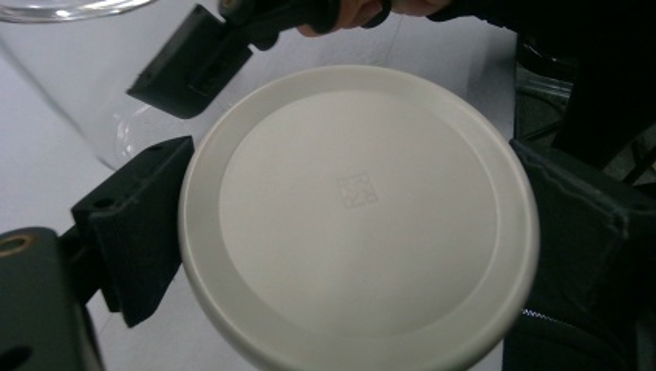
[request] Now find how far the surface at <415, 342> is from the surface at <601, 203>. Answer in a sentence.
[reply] The segment joining the surface at <601, 203> and the surface at <415, 342> has a length of 0.04 m.
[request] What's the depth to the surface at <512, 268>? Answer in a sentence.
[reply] The surface at <512, 268> has a depth from the camera of 0.07 m.
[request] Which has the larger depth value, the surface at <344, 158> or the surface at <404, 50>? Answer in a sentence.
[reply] Comparing how far the surface at <344, 158> and the surface at <404, 50> are from the camera, the farther is the surface at <404, 50>.
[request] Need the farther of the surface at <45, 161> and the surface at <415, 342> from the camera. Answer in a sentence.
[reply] Ranking the surface at <45, 161> and the surface at <415, 342> by depth, the farther comes out as the surface at <45, 161>.
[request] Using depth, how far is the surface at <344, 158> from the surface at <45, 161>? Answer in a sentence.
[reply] From the surface at <344, 158> to the surface at <45, 161> it is 0.25 m.
